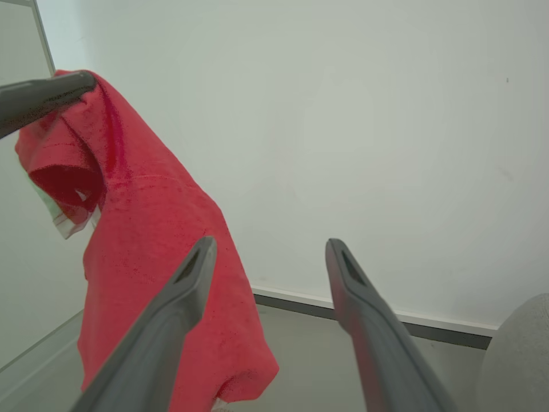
Is pixel x=309, y=174 set back farther from the camera than pixel x=92, y=40? (yes/no) no
Is pixel x=458, y=339 set back farther from the camera than pixel x=476, y=207? (yes/no) yes
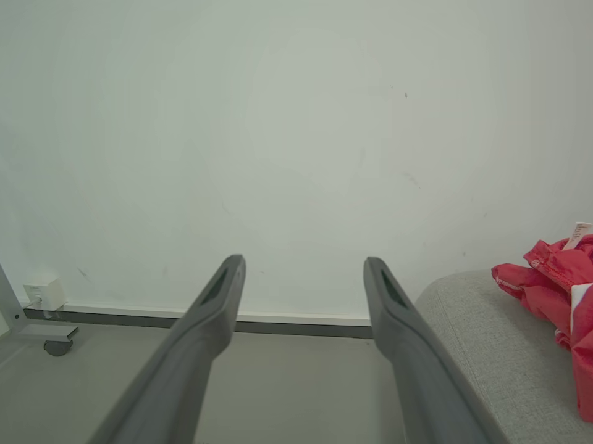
Is pixel x=268, y=194 set back farther from the camera than pixel x=276, y=54? (yes/no) yes
Is pixel x=562, y=218 set back farther from the camera than pixel x=4, y=365? (yes/no) no
